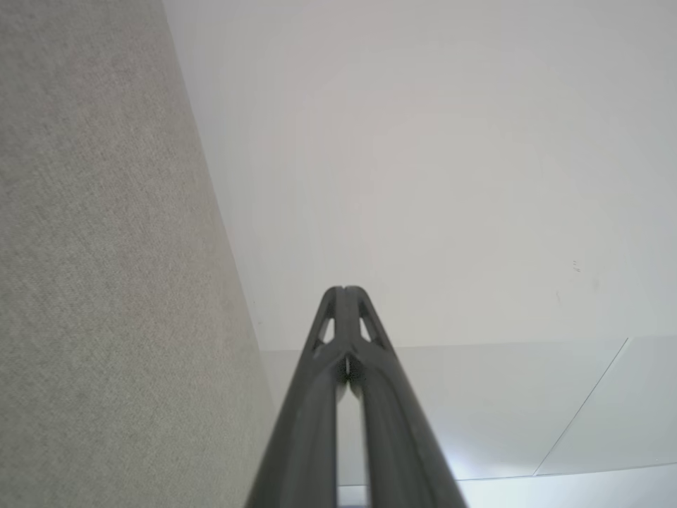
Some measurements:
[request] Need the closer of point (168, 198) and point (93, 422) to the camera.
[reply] Point (93, 422).
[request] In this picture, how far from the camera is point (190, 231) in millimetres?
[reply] 281 mm.
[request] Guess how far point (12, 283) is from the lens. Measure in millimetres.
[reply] 138 mm.
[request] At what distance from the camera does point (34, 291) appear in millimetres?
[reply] 148 mm.
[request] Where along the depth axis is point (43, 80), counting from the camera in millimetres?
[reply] 149 mm.
